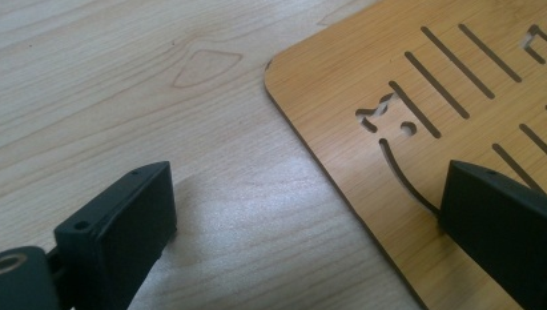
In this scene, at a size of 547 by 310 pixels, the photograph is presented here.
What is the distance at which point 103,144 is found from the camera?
10.9cm

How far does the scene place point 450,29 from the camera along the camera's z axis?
12.4 cm

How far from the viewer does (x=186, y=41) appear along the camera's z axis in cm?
12.4

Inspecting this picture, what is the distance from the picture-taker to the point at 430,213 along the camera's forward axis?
98 millimetres

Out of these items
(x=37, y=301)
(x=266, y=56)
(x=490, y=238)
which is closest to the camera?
(x=37, y=301)

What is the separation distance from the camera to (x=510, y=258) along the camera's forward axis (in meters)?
0.064

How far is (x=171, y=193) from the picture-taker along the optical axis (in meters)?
0.083

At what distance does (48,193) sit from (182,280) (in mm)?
58

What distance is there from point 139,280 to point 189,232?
0.032 meters

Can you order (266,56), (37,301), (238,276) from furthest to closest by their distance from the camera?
(266,56) → (238,276) → (37,301)

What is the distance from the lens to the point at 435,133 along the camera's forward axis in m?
0.108

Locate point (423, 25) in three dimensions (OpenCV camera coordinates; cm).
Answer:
(6.5, -5.6, 12.4)

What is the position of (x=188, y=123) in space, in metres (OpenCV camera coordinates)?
(-0.033, -0.012, 0.112)

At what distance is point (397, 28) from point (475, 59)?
3.5 cm

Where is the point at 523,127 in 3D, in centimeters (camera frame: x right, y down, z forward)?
(9.6, -1.1, 10.9)

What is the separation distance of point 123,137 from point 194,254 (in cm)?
5.2

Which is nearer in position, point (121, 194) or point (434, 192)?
point (121, 194)

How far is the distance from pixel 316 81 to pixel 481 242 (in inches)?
3.00

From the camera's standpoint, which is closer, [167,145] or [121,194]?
[121,194]

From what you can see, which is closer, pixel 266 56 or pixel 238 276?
pixel 238 276

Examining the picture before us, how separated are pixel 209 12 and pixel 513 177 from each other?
13.9cm

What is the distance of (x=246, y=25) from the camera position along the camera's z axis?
127mm

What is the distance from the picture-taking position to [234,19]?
0.422 ft
